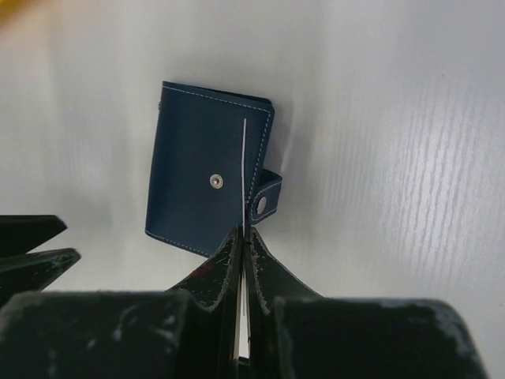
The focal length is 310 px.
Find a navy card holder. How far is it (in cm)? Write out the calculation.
Location: (195, 183)
Endpoints: (151, 164), (281, 181)
Size in the image = sqrt((281 - 151)^2 + (181 - 164)^2) = 131 px
Physical size ≈ 8.4 cm
Distance from the camera = focal length * physical size / size in the image = 310 * 8.4 / 131 = 19.9 cm
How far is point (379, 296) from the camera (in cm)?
19.2
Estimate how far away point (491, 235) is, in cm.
16.6
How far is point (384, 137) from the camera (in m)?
0.173
